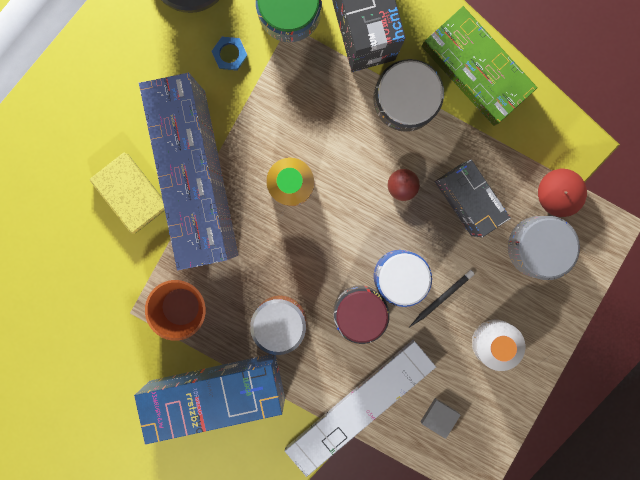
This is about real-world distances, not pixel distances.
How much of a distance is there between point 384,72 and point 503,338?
1.134ft

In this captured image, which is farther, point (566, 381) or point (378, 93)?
point (566, 381)

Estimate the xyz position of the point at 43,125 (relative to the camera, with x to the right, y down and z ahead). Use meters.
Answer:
(-0.344, -0.142, 2.394)

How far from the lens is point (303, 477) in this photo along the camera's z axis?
2.399 m

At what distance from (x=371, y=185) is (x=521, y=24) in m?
0.899

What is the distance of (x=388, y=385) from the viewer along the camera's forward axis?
2360 mm

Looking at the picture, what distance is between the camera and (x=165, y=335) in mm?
2305

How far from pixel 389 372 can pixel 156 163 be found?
44.6 cm

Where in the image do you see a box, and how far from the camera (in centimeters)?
(188, 171), 209.6 centimeters

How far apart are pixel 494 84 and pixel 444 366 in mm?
357

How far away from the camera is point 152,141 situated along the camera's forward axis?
2.095 meters

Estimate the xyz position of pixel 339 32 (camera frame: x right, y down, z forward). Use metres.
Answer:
(0.024, -0.258, 2.393)

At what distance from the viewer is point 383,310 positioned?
2.255m

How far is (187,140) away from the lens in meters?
2.095

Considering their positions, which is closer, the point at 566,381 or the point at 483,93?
the point at 483,93

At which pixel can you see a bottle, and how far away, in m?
(290,181), 2.228 m

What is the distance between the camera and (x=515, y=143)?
2.395 m

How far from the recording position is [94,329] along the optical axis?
2.397m
